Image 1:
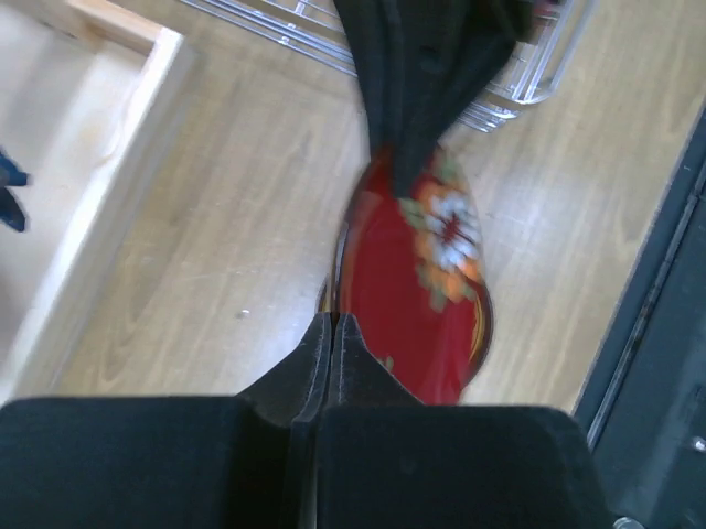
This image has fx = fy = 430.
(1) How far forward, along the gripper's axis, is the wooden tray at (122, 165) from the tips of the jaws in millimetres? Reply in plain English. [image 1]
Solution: Only counting the approach direction, the wooden tray at (122, 165) is forward of the fingertip plane by 208 mm.
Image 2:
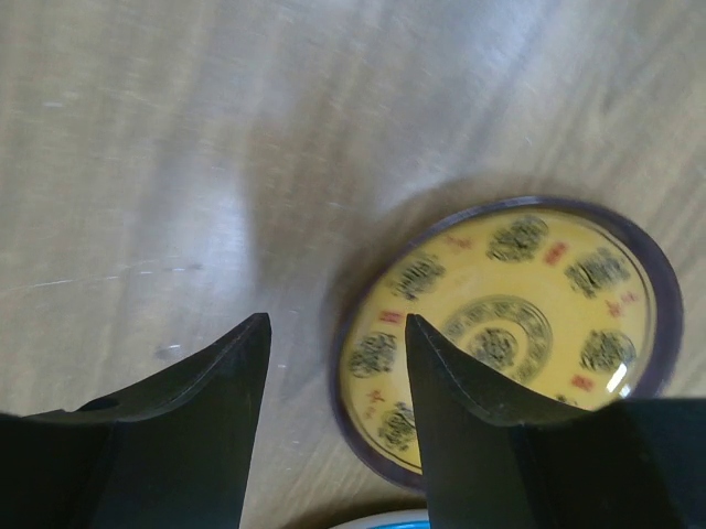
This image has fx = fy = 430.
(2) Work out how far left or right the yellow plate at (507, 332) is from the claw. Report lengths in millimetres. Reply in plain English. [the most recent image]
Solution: Centering the tool tip on the yellow plate at (507, 332) calls for a sideways translation of 73 mm right.
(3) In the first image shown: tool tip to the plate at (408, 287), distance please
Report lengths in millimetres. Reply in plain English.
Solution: Measured from the fingertips, the plate at (408, 287) is 68 mm away.
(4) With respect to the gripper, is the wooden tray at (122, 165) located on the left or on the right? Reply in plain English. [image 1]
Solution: Measured against the claw, the wooden tray at (122, 165) lies left.
